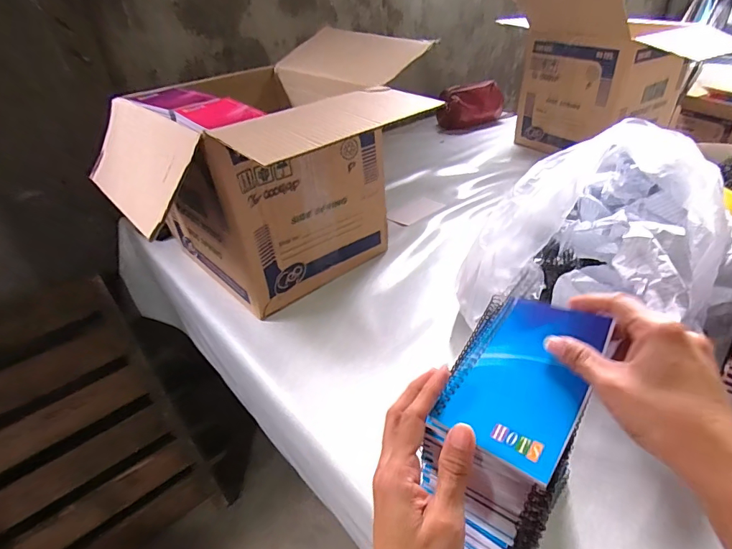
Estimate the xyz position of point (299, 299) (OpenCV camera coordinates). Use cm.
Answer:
(-10.5, 4.0, 67.7)

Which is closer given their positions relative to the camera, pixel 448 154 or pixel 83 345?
pixel 83 345

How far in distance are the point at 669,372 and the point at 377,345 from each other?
1.299 feet

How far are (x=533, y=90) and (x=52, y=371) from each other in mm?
1316

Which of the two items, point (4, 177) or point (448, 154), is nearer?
point (4, 177)

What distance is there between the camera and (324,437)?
1.666ft

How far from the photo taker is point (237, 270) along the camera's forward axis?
25.09 inches

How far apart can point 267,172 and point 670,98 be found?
1.013 metres

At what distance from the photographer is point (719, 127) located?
1589mm

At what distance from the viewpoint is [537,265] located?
58.0 centimetres

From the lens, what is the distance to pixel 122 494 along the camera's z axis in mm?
1065

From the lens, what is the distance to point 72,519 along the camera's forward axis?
100.7 centimetres

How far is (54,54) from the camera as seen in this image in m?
0.866

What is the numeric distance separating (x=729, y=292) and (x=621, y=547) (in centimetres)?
36.6

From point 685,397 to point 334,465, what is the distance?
388mm

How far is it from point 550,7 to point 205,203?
89.6cm

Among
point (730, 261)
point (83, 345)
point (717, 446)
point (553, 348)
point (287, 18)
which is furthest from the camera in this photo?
point (287, 18)

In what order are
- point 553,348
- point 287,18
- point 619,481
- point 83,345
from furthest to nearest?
point 287,18 → point 83,345 → point 619,481 → point 553,348

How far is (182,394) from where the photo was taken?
4.085 feet

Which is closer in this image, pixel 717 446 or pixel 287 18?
pixel 717 446

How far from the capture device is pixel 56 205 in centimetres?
98.1

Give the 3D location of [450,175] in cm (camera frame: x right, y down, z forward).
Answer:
(21.2, -24.6, 103.6)

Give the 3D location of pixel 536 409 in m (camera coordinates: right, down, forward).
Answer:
(0.112, 0.088, 0.266)
